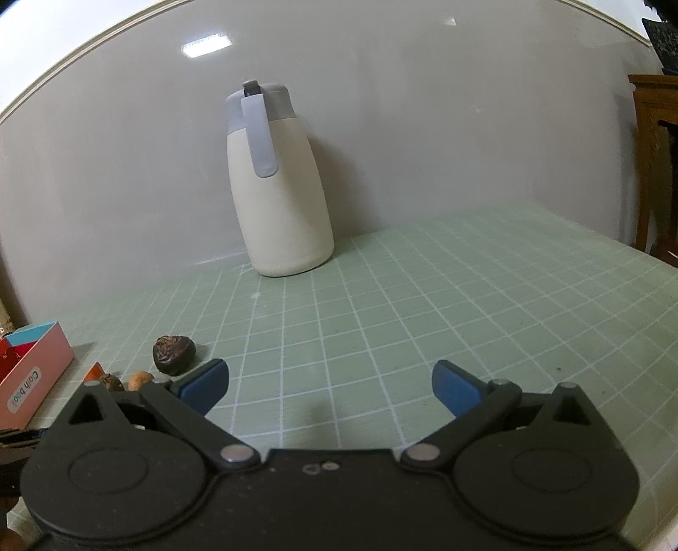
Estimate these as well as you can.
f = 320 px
[INFO] the cream thermos jug @ 282,204 span across: 123 mm
[INFO] camera-to-cream thermos jug @ 282,204 distance: 395 mm
